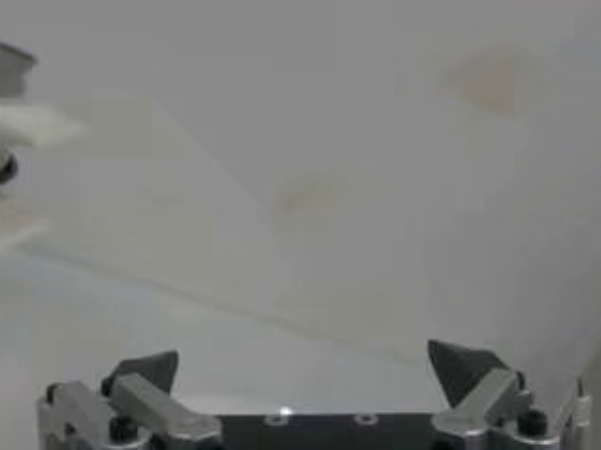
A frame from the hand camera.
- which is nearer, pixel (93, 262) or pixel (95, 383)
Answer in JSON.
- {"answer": "pixel (95, 383)"}
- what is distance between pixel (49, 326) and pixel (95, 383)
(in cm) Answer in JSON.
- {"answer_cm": 8.9}
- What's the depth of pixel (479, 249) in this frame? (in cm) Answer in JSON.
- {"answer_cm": 68.9}
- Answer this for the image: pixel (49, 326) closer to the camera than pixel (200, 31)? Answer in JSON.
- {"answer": true}
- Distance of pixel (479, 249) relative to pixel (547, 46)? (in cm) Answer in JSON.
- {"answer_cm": 22.4}
